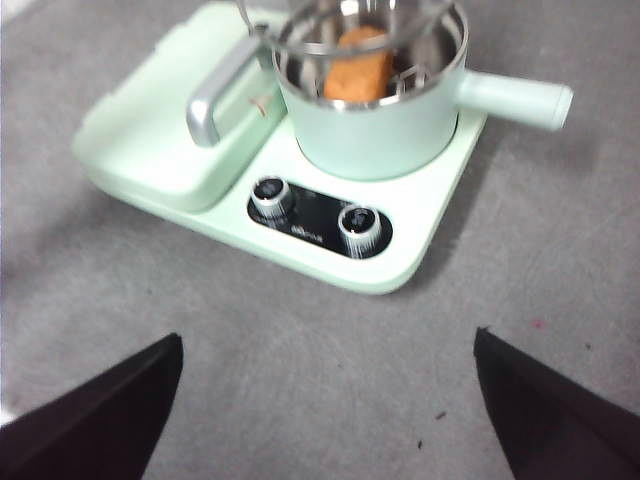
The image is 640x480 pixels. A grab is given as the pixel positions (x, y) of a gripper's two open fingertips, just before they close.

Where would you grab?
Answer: [[264, 172], [287, 231]]

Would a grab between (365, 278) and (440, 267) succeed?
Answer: No

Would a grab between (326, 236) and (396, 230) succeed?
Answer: Yes

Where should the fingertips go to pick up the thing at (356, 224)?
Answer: [[327, 235], [393, 224]]

